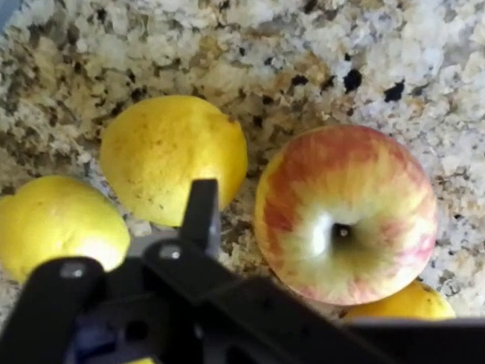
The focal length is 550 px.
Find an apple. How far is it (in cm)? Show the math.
Position in the image: (344, 200)
Endpoints: (254, 215), (436, 215)
Size in the image = 436 - 254 = 182 px
Actual size ≈ 7.7 cm
Depth = focal length × actual size / size in the image = 550 × 7.7 / 182 = 23.3 cm
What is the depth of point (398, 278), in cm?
23.0
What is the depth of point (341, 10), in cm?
26.4
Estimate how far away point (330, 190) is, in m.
0.220
